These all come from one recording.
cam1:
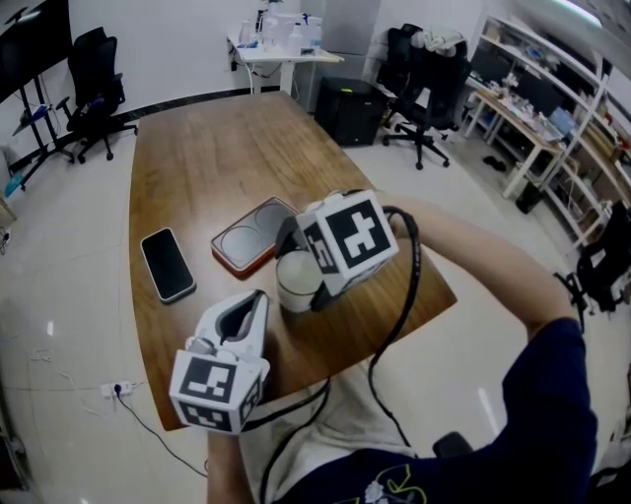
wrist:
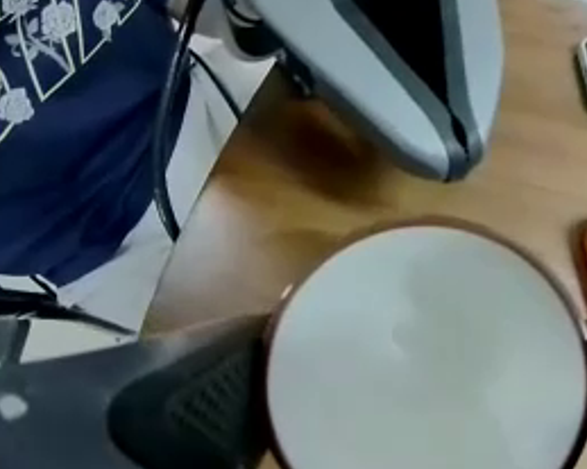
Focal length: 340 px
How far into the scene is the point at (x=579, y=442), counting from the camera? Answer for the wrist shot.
The camera is separated from the point at (x=579, y=442) by 5.5 centimetres.
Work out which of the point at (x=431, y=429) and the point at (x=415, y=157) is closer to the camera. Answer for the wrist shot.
Comparing the point at (x=431, y=429) and the point at (x=415, y=157), the smaller distance from the camera belongs to the point at (x=431, y=429).
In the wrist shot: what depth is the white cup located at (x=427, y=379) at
The white cup located at (x=427, y=379) appears at a camera distance of 7.1 centimetres.
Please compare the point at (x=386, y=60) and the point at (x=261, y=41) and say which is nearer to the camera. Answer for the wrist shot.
Comparing the point at (x=386, y=60) with the point at (x=261, y=41), the nearer to the camera is the point at (x=386, y=60).
